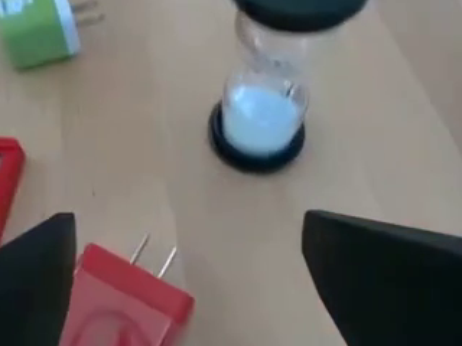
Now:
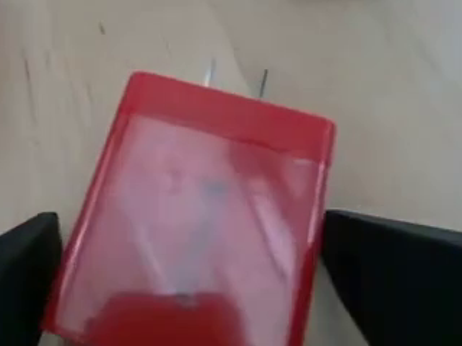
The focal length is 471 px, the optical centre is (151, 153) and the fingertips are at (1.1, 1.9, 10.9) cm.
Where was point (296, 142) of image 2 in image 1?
[167, 305]
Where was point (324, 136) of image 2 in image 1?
[183, 305]
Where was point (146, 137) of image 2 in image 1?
[91, 288]
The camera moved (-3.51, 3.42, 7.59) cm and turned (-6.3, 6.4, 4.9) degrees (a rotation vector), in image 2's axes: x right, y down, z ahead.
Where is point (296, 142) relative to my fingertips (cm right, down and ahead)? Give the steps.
In image 1: (167, 305)
Lens distortion: small
With the camera's turn undone = (167, 305) rotated by (6.3, -6.4, -4.9) degrees = (125, 250)
Shift in x = 125 - 296 = -171 px
Pixels from centre = 125 - 151 = -26 px
Depth = (focal length * move right - pixels from centre * move ahead) / shift = (471 * (-3.51) - (-26) * 7.59) / (-171) = (-1653.21 - (-197.34)) / (-171) = -1455.87 / (-171) = 8.5 cm
Right of the camera = (x - centre x) * depth / focal length = (296 - 151) * 8.5 / 471 = 2.6 cm
Down from the camera = (y - centre y) * depth / focal length = (142 - 153) * 8.5 / 471 = -0.2 cm
Offset = (right, down, depth) - fingertips = (2.6, -0.2, 8.5) - (1.1, 1.9, 10.9) = (1.5, -2.1, -2.4) cm
Would the fingertips close on that exact spot? no
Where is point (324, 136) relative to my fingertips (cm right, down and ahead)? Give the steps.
In image 1: (183, 305)
Lens distortion: small
With the camera's turn undone = (183, 305) rotated by (6.3, -6.4, -4.9) degrees = (140, 248)
Shift in x = 140 - 324 = -184 px
Pixels from centre = 140 - 151 = -11 px
Depth = (focal length * move right - pixels from centre * move ahead) / shift = (471 * (-3.51) - (-11) * 7.59) / (-184) = (-1653.21 - (-83.49)) / (-184) = -1569.72 / (-184) = 8.5 cm
Right of the camera = (x - centre x) * depth / focal length = (324 - 151) * 8.5 / 471 = 3.1 cm
Down from the camera = (y - centre y) * depth / focal length = (136 - 153) * 8.5 / 471 = -0.3 cm
Offset = (right, down, depth) - fingertips = (3.1, -0.3, 8.5) - (1.1, 1.9, 10.9) = (2.0, -2.2, -2.4) cm
Would the fingertips close on that exact spot? no
